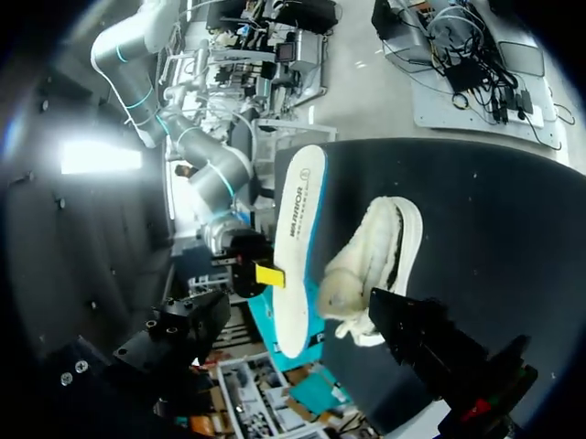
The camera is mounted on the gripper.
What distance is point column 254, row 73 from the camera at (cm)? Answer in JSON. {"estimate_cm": 261}
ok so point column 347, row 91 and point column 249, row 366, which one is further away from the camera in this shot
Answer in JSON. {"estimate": "point column 249, row 366"}
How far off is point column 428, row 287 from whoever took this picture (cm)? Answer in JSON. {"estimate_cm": 22}
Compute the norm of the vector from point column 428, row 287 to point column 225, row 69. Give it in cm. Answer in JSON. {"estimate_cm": 390}
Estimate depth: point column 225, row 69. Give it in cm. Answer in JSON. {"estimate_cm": 244}
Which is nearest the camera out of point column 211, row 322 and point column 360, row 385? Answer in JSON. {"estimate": "point column 211, row 322"}
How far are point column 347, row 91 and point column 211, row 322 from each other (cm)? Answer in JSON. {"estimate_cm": 166}
